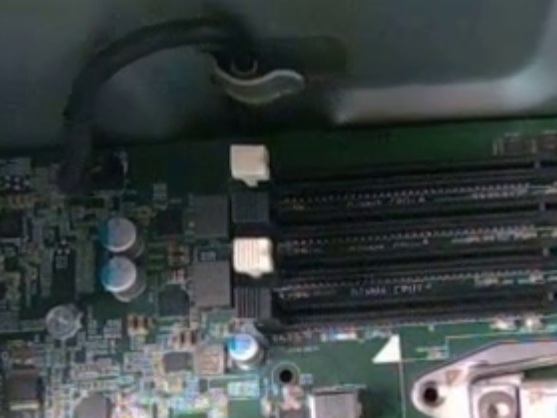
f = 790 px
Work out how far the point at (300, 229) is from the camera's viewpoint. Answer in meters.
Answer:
0.180 m
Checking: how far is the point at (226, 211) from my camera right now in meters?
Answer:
0.183 m
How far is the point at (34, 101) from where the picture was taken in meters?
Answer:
0.178 m
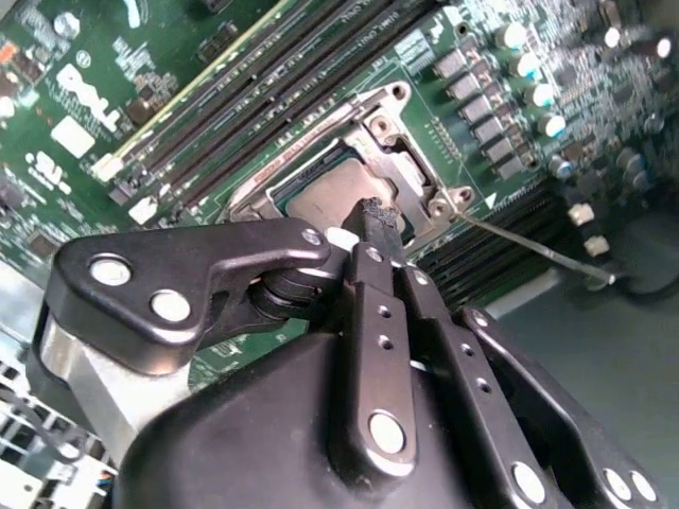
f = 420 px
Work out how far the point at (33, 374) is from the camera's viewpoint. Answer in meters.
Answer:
0.079 m
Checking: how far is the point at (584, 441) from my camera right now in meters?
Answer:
0.087 m
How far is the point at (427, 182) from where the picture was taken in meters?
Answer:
0.186 m
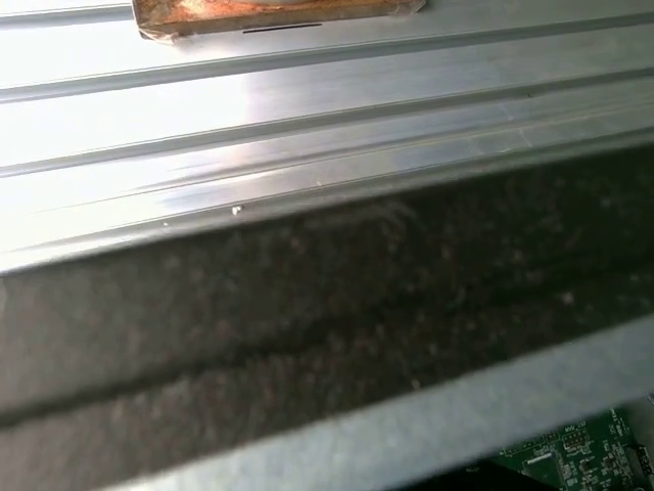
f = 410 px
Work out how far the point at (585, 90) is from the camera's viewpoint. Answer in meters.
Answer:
0.252 m
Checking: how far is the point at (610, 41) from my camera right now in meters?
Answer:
0.263 m
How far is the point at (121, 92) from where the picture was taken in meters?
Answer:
0.204 m
